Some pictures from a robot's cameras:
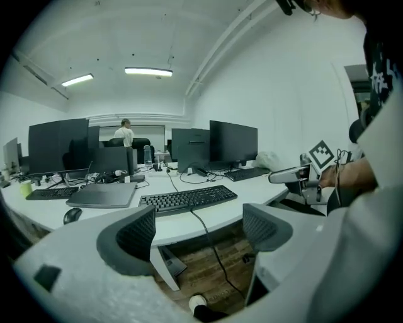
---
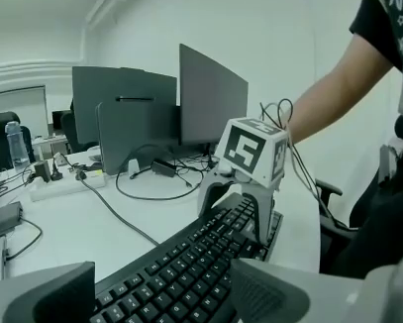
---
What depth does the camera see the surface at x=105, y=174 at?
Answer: 418 mm
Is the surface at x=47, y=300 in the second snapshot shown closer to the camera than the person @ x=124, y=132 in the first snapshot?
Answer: Yes
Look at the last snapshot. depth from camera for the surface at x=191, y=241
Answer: 210 mm
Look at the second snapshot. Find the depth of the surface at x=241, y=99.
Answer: 889 mm
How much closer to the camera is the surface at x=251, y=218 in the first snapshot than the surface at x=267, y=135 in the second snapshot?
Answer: 122 mm
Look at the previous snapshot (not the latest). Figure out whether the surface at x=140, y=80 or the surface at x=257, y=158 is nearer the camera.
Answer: The surface at x=257, y=158
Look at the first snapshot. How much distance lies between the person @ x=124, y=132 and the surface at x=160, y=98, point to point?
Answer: 1790 mm
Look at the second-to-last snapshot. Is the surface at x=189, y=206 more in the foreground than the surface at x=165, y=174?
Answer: Yes
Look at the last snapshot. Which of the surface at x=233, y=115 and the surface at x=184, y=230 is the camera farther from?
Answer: The surface at x=233, y=115
